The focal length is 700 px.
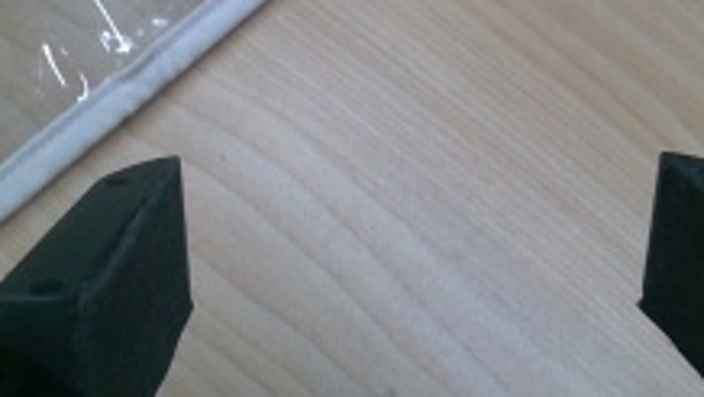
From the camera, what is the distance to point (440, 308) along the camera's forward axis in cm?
18.6

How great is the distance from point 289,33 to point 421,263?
0.079 metres

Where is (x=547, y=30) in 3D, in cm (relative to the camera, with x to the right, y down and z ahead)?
(6.5, -5.6, 22.9)

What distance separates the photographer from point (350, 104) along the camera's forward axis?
20.4 cm

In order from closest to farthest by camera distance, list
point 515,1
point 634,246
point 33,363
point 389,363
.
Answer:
point 33,363 → point 389,363 → point 634,246 → point 515,1

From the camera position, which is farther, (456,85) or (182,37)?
(456,85)

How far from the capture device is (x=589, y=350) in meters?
0.189

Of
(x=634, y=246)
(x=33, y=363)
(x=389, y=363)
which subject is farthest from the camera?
(x=634, y=246)

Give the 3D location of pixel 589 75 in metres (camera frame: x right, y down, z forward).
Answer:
(0.077, -0.040, 0.225)

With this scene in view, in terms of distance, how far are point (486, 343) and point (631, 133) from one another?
3.37 inches

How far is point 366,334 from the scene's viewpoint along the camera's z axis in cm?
18.0

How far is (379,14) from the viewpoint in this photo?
219mm

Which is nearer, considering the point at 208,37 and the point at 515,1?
the point at 208,37

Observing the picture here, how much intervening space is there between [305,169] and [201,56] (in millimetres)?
44

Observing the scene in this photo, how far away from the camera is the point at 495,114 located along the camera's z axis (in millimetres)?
212

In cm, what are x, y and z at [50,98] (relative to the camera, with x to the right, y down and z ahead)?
(-8.1, -2.7, 18.8)

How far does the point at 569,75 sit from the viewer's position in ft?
0.733

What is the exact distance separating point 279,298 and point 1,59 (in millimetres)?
101

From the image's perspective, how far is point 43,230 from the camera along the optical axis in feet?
0.573

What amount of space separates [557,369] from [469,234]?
4.2 centimetres

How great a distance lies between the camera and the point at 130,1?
204 millimetres

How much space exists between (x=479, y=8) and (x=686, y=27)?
0.253 ft
